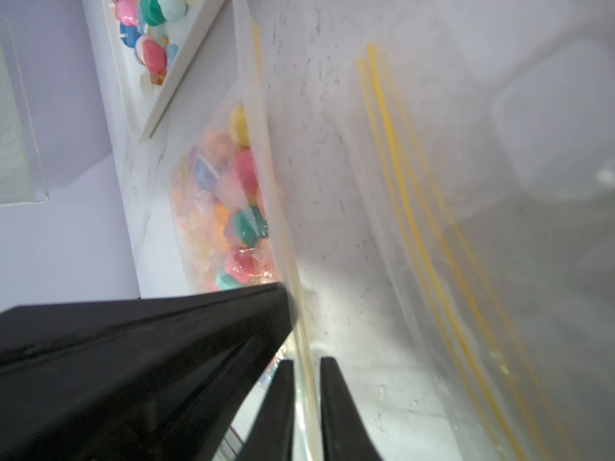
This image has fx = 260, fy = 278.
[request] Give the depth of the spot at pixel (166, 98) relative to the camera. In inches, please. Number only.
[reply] 9.1
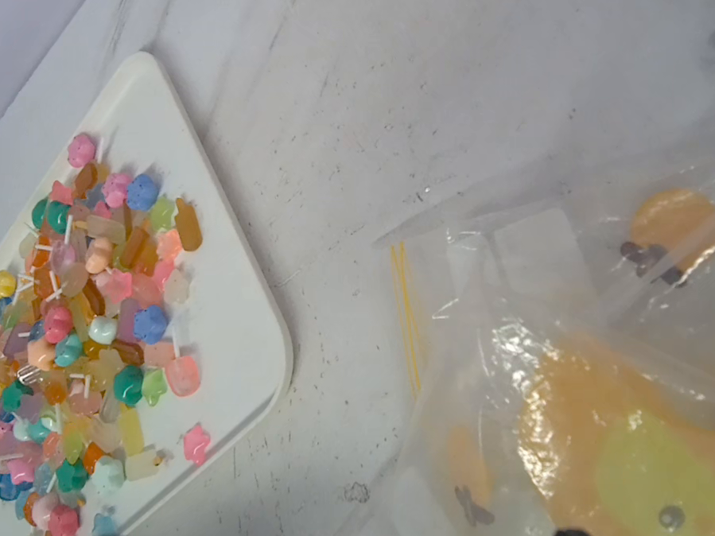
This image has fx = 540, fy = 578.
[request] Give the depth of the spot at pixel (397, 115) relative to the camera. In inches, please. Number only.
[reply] 10.8
